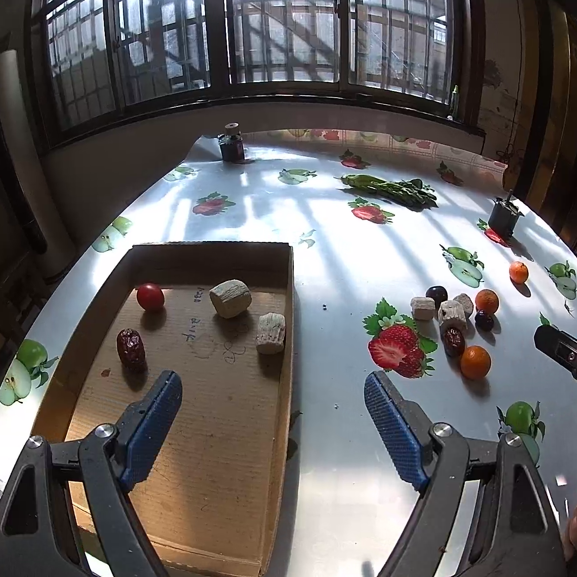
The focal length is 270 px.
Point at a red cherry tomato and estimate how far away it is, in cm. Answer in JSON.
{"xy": [150, 295], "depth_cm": 26.2}
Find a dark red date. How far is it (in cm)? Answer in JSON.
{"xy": [131, 349], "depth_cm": 21.7}
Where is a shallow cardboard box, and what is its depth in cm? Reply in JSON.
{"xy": [204, 444], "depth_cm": 18.3}
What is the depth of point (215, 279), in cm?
30.6
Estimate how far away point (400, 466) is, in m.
0.068
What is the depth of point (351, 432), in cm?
18.9
